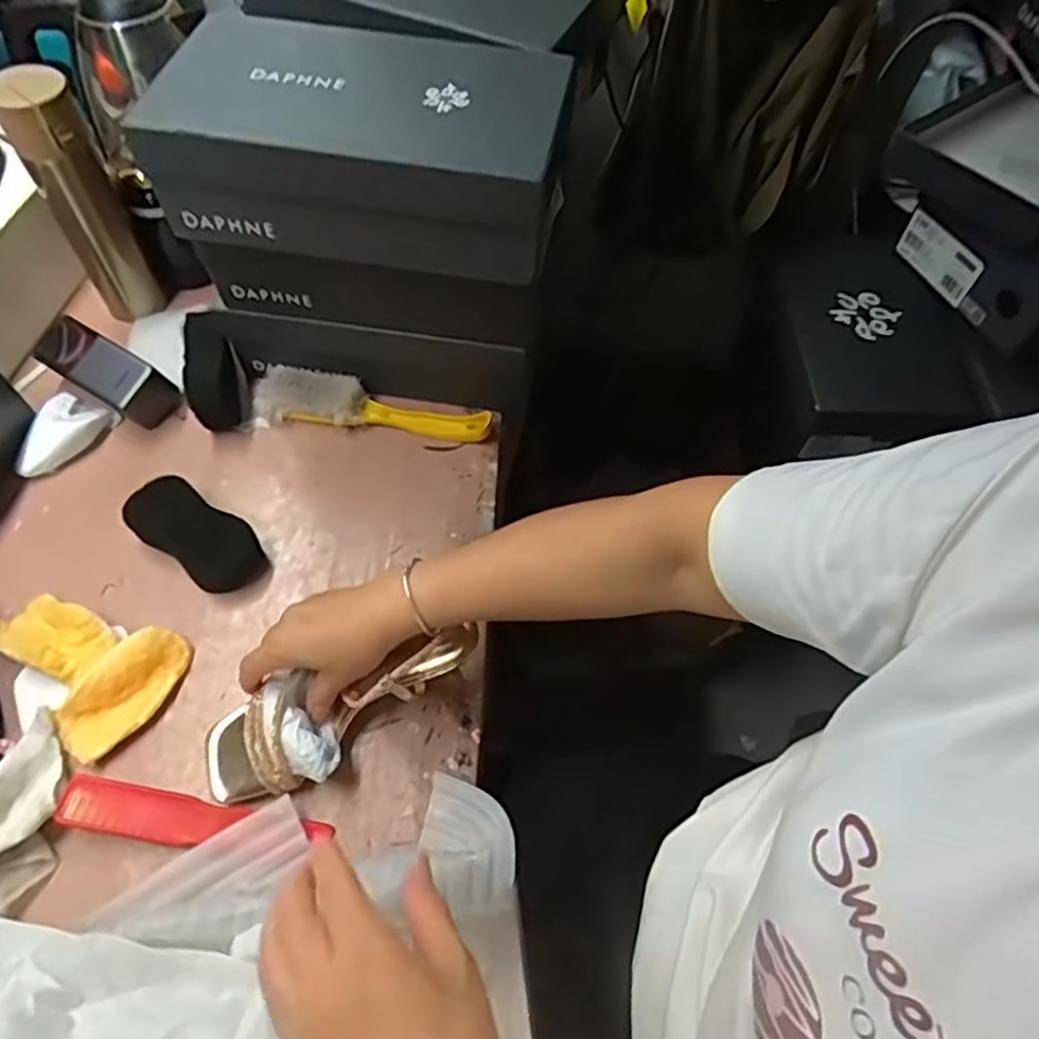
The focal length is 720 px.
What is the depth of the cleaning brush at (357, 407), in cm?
71.6
